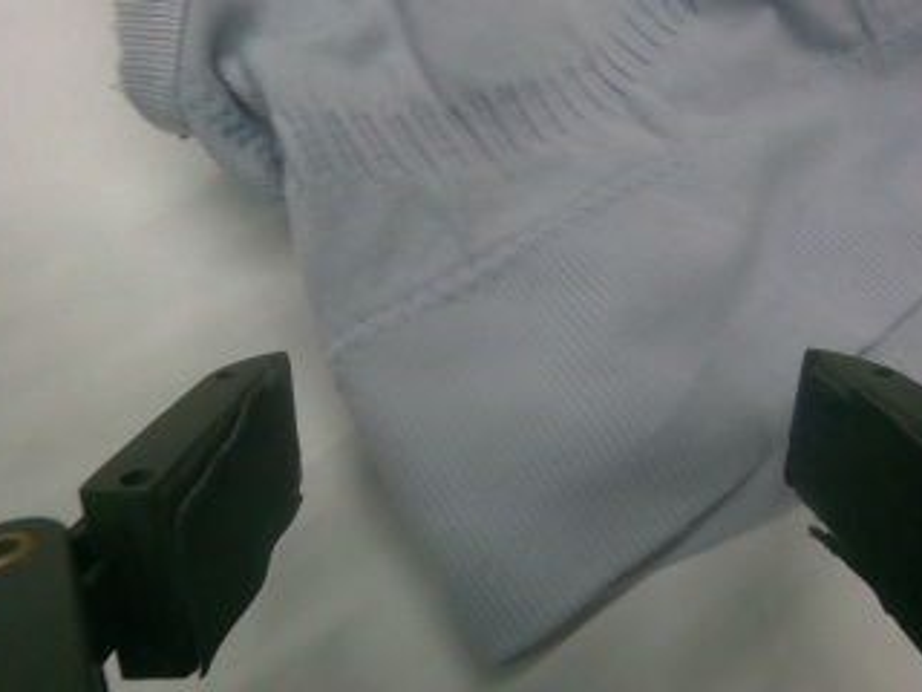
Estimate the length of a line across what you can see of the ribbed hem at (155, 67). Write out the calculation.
True span: about 1.0 cm
Endpoints: (119, 67), (177, 67)
Apparent span = 177 - 119 = 58 px
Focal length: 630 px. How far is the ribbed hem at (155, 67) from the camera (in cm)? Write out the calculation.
Depth = focal length * true span / apparent span = 630 * 1.0 / 58 = 10.9 cm
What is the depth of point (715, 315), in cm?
11.5
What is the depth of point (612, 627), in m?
0.109
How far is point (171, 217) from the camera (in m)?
0.144
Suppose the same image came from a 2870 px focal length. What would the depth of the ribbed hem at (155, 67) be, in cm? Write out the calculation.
Depth = focal length * true span / apparent span = 2870 * 1.0 / 58 = 49.5 cm
